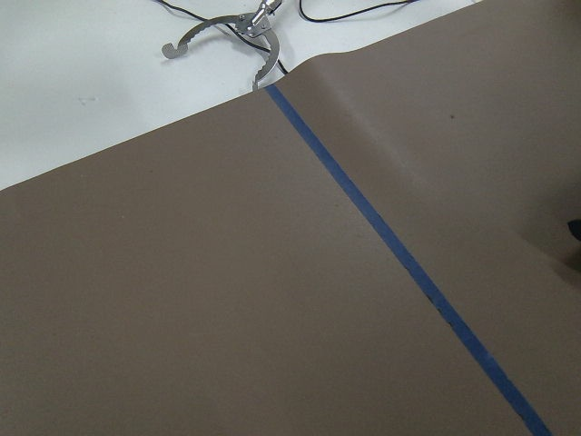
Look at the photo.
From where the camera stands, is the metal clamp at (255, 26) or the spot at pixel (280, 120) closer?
spot at pixel (280, 120)
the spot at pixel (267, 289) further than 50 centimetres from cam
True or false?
false
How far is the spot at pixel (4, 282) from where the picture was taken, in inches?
11.8
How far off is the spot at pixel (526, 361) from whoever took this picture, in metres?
0.265
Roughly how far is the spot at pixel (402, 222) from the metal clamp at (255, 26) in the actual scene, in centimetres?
39.0
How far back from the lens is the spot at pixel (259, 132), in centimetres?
36.6
